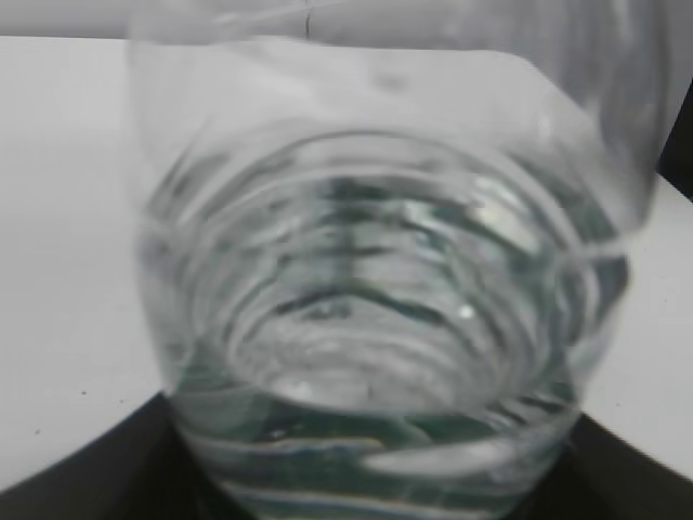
What's the z-distance of the spot at pixel x=106, y=485 from the camera? A rough figure will do. Say it as you would aloud.

Seven centimetres

Which sits in front relative to the camera, the spot at pixel x=657, y=341 or the spot at pixel x=143, y=483?

The spot at pixel x=143, y=483

How far are the spot at pixel x=657, y=341 and the spot at pixel x=97, y=206 from each other? A rough figure will do. Say it as you would aloud.

Twenty-four centimetres

Which one is more distant from the lens: the spot at pixel x=56, y=52 or the spot at pixel x=97, y=206?

The spot at pixel x=56, y=52

checking depth order, the spot at pixel x=666, y=410 or the spot at pixel x=565, y=444 nearer the camera?

The spot at pixel x=565, y=444

Quick check: how far is the spot at pixel x=56, y=52 from the spot at pixel x=106, y=485? A rough figure will do. Say it as you would aloud.

Forty-six centimetres

What distance separates the spot at pixel x=666, y=410 from the spot at pixel x=565, y=444? A rough figure will do. Say it as you would aloud.

Twelve centimetres

